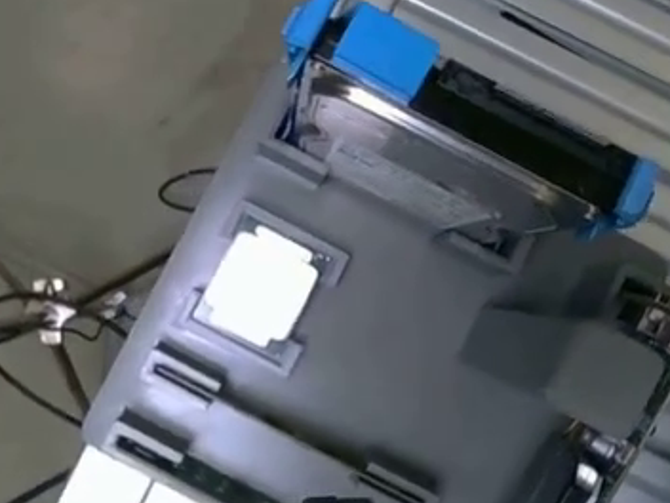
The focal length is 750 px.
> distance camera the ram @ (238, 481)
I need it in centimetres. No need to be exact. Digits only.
36
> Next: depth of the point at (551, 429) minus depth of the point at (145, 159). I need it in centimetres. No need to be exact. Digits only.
-84
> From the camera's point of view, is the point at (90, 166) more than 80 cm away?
yes
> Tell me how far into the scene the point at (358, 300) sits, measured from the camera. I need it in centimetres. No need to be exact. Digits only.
36
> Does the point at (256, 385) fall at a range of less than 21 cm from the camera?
no
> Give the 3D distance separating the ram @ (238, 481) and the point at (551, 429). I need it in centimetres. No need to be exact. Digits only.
15
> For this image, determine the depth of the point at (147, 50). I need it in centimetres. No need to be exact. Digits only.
121
